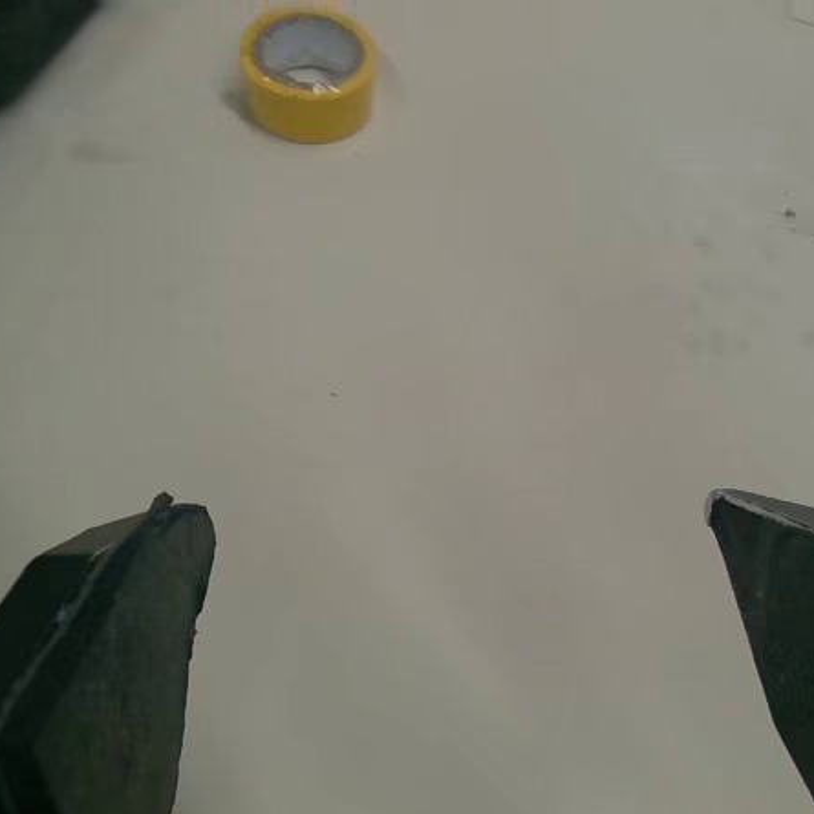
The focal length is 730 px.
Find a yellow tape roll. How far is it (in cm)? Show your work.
Position in the image: (308, 59)
Edges: (244, 75), (374, 75)
Span in pixels = 374 − 244 = 130 px
True span ≈ 4.3 cm
Depth = focal length × true span / span in pixels = 730 × 4.3 / 130 = 24.1 cm
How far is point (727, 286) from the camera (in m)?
0.240
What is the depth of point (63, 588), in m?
0.067
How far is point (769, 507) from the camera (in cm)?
8.9
